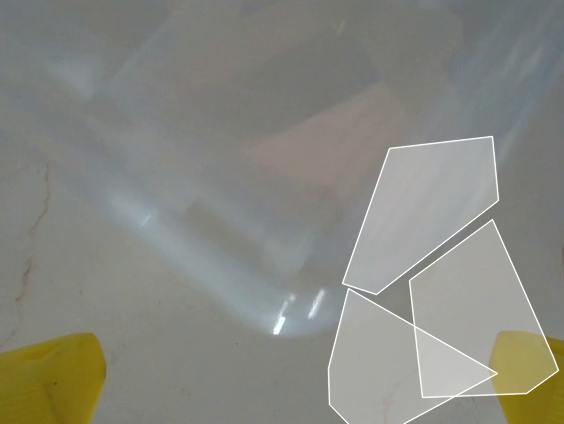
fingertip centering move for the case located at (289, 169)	Left by 0cm, up by 1cm
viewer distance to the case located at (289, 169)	18cm
